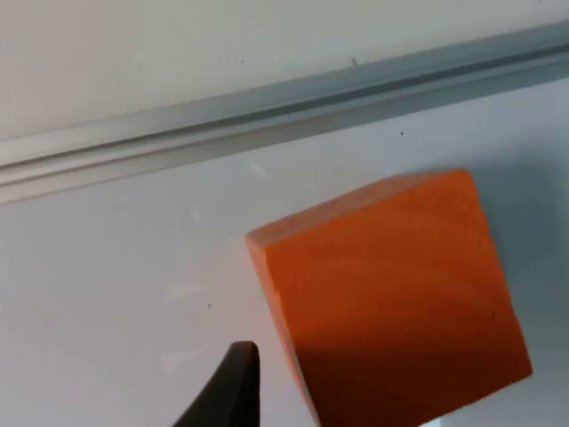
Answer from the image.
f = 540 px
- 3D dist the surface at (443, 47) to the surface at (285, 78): 5.3 cm
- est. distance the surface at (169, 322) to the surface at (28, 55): 9.1 cm
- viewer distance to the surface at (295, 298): 11.9 cm
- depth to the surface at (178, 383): 17.1 cm
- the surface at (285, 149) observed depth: 17.3 cm
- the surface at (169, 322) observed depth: 17.0 cm
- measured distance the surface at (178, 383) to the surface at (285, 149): 8.1 cm
